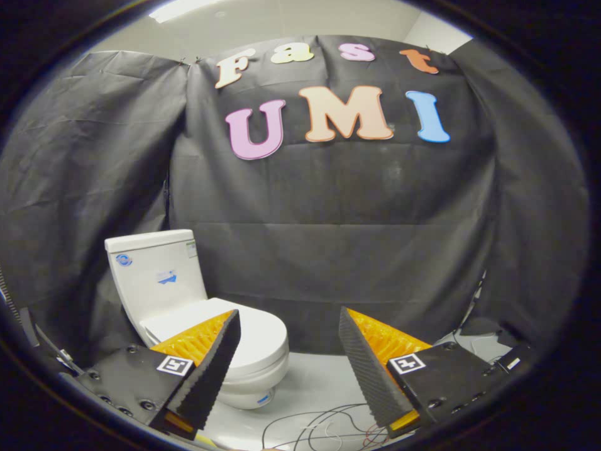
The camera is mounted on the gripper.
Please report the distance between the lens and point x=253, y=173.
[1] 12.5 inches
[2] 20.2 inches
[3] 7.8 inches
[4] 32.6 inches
4
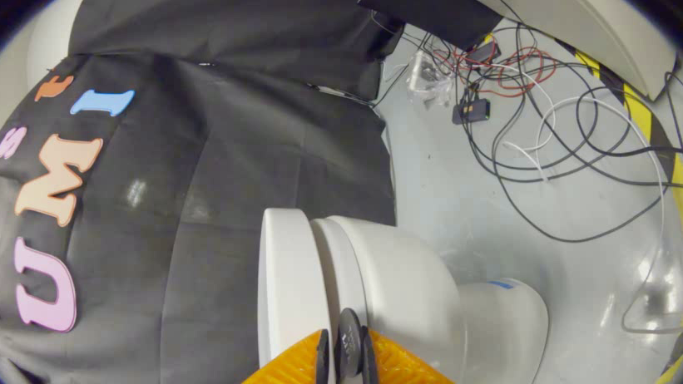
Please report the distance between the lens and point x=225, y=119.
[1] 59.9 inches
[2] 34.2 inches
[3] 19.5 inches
2
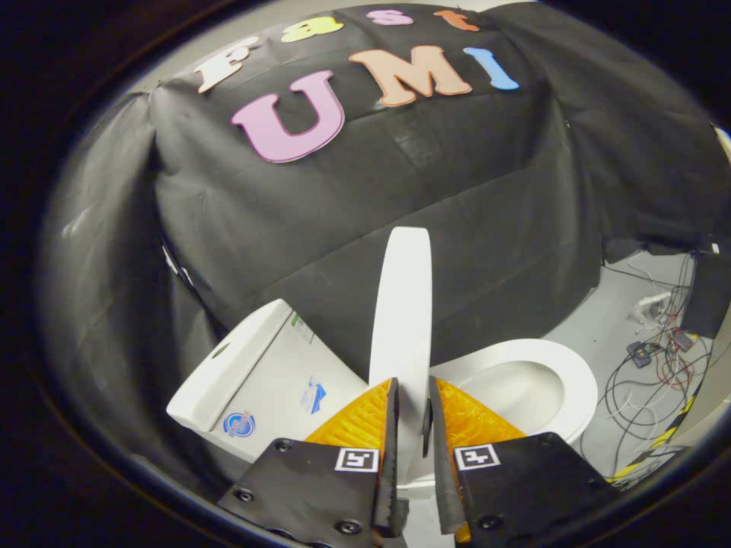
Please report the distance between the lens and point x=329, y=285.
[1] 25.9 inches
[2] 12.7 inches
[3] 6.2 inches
1
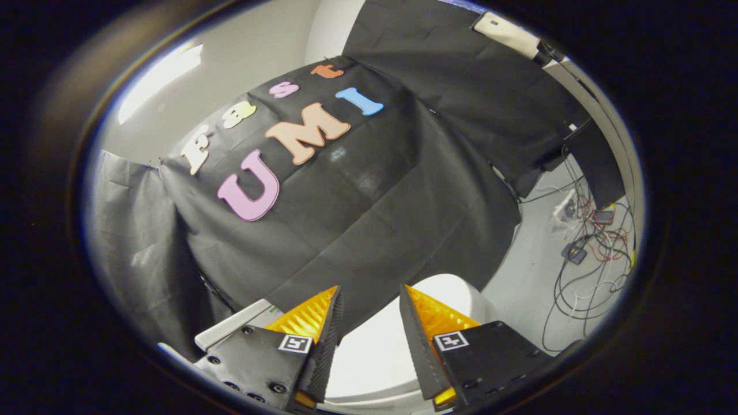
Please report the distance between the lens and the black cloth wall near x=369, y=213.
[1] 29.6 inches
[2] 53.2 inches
1
